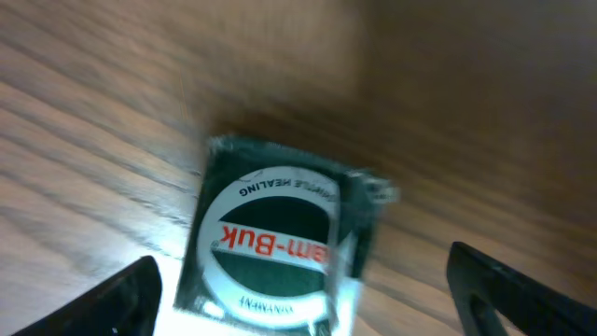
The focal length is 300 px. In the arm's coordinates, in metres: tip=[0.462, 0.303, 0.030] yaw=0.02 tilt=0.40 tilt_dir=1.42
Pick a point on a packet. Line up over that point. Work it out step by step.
Packet: pixel (289, 206)
Spot straight below the gripper: (294, 273)
Error right in the picture ≈ -0.002 m
Error up in the picture ≈ 0.021 m
Picture right, in the arm's axes = (cos(yaw), sin(yaw)) = (cos(0.02), sin(0.02)) = (1.000, 0.020)
Picture up, in the arm's axes = (-sin(yaw), cos(yaw)) = (-0.020, 1.000)
Move = error right × picture right + error up × picture up = -0.002 × (1.000, 0.020) + 0.021 × (-0.020, 1.000) = (-0.002, 0.021) m
Target = tip + move = (0.462, 0.303) + (-0.002, 0.021) = (0.460, 0.324) m
Length of the move = √((-0.002)² + 0.021²) = 0.021 m
Already lined up (within 0.02 m)? 0.021 ≥ 0.02, so no
